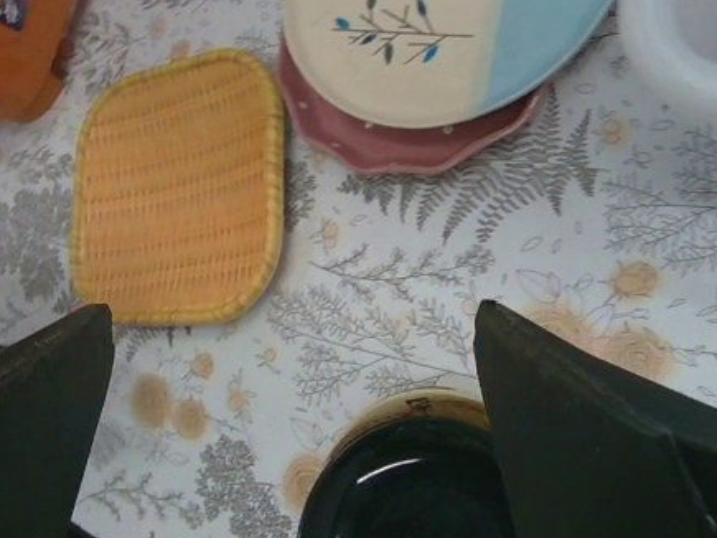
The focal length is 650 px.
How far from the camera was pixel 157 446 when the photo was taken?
47.1cm

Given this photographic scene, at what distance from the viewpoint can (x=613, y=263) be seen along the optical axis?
0.353 meters

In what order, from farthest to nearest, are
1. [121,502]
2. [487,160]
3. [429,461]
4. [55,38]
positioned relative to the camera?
[55,38], [121,502], [487,160], [429,461]

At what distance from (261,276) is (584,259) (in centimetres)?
19.3

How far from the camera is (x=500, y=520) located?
34.1 cm

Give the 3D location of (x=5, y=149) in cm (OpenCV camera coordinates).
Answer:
(-34.3, -11.6, 59.4)

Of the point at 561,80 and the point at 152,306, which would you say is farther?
the point at 152,306

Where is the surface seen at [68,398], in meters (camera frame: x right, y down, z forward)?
(-0.054, 0.024, 0.116)

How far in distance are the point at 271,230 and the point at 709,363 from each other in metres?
0.252

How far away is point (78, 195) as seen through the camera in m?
0.506

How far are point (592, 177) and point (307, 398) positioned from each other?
0.712ft

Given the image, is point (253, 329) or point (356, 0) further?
point (253, 329)

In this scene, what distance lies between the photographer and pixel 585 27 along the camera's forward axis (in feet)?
1.096

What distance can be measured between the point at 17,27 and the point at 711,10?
49.2 cm

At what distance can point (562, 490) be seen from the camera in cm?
10.5

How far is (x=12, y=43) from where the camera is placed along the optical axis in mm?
501

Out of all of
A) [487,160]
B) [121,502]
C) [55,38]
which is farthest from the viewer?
[55,38]

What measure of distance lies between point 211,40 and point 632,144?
316 millimetres

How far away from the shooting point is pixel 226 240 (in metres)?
0.449

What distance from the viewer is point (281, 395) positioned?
0.431 m

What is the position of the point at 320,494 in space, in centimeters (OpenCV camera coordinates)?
(-2.2, 12.8, 37.5)

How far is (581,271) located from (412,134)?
0.411 feet
